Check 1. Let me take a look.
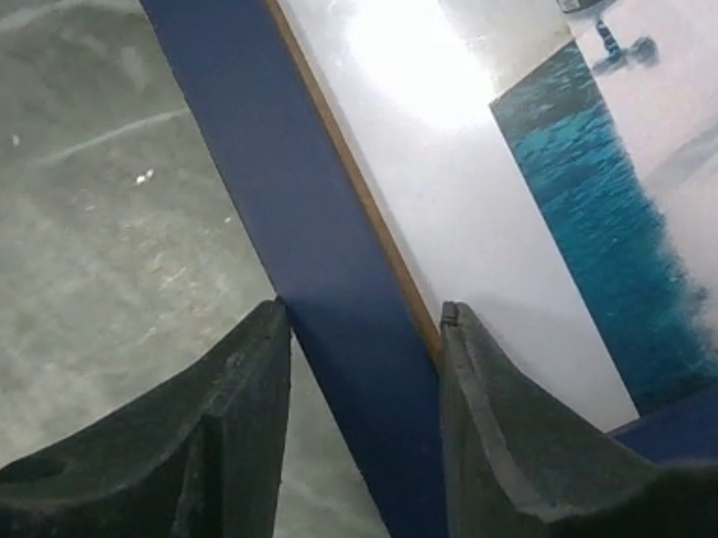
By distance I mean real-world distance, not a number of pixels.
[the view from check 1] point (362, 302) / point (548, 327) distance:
36 mm
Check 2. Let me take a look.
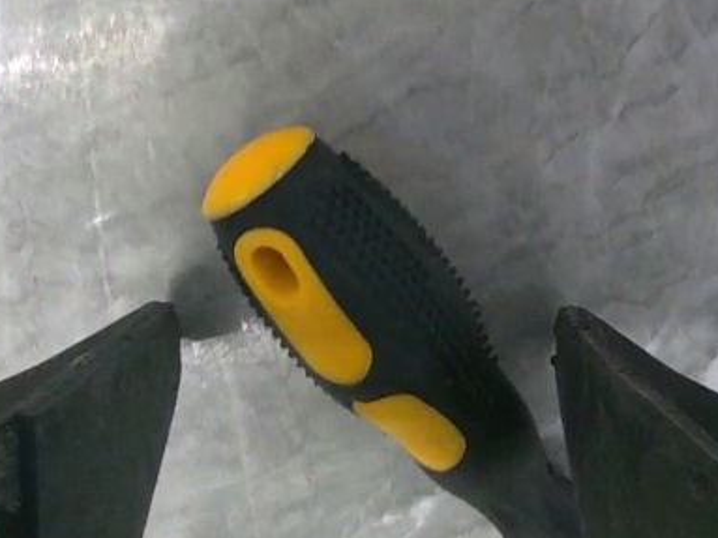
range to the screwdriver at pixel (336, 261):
119 mm
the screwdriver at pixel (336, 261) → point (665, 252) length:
66 mm
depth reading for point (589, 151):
140 mm
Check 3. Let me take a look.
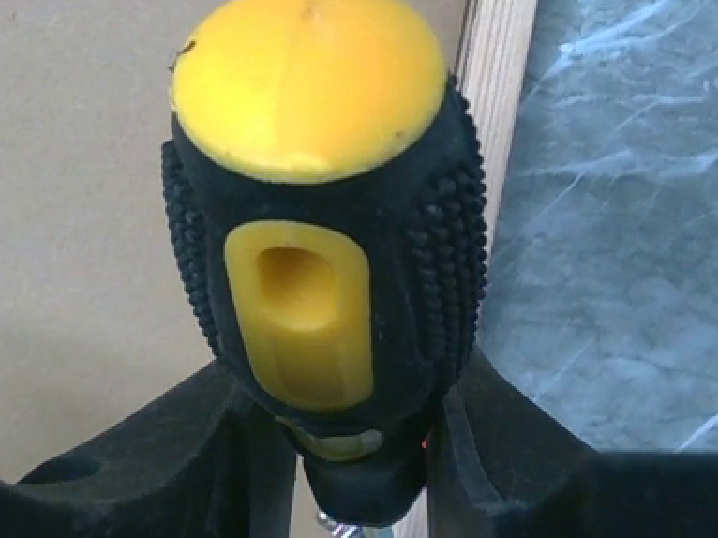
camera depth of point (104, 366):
236 mm
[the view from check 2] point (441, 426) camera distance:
133 mm
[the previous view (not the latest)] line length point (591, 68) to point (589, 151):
14 mm
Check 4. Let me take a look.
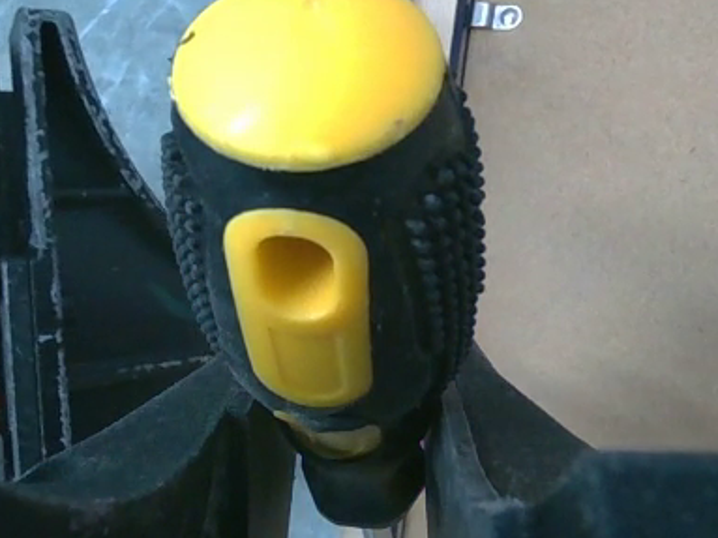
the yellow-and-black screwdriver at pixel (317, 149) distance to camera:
62 mm
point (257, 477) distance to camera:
93 mm
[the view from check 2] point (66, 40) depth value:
136 mm
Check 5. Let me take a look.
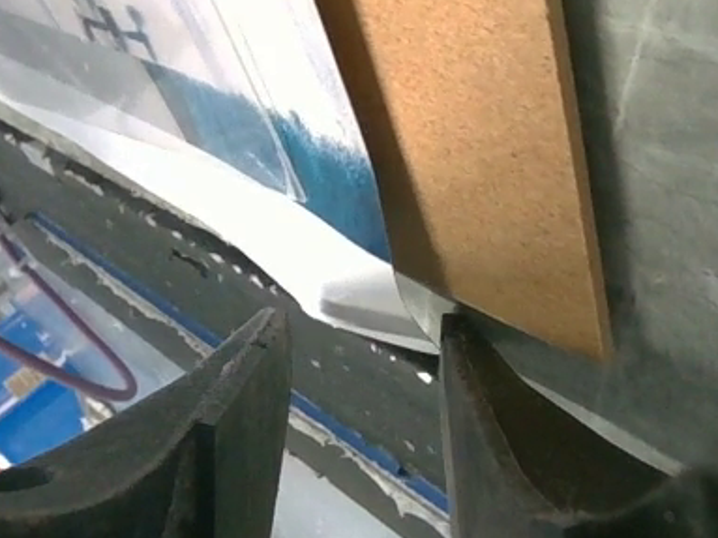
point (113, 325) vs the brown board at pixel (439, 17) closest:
The brown board at pixel (439, 17)
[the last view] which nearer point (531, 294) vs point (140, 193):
Point (531, 294)
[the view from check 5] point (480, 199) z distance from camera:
107 mm
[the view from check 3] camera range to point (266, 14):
66 mm
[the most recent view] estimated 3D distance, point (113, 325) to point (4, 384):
519 mm
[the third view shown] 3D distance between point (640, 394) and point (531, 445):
165 mm
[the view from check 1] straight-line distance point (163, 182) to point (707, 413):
116 mm
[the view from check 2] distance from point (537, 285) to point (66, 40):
93 mm
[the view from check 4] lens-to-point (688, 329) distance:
208 mm
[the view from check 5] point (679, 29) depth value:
73 mm
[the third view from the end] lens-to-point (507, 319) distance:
235 mm
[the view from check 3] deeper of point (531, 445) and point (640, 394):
Point (640, 394)
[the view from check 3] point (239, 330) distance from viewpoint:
77 mm
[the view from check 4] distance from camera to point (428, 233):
70 mm
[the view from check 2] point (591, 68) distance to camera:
134 mm
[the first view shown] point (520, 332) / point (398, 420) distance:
29 mm
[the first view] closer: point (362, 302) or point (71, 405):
Point (362, 302)
